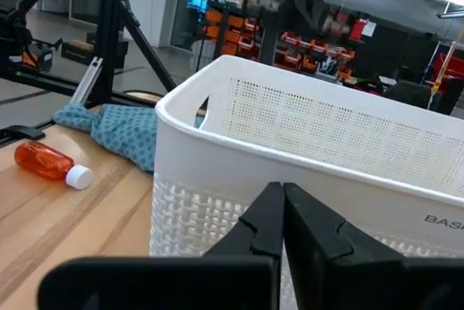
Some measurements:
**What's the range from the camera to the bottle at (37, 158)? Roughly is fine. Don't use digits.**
Forty centimetres.

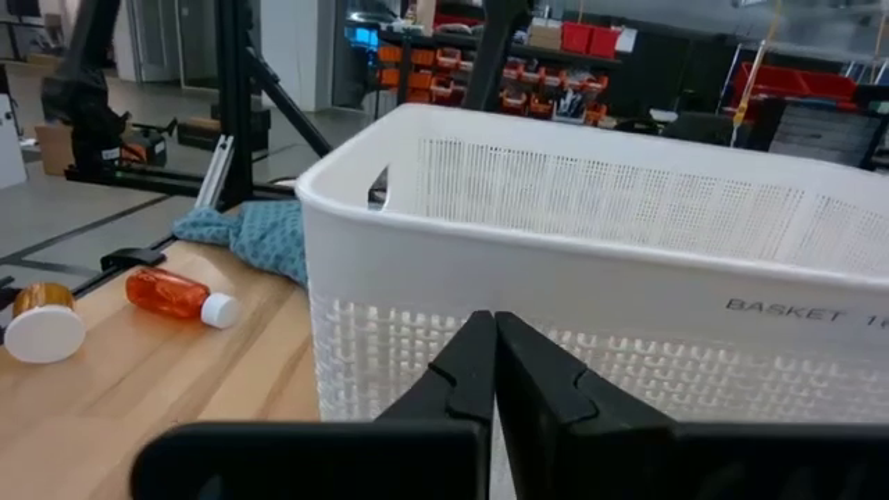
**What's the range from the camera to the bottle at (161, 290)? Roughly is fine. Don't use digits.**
Forty-one centimetres.

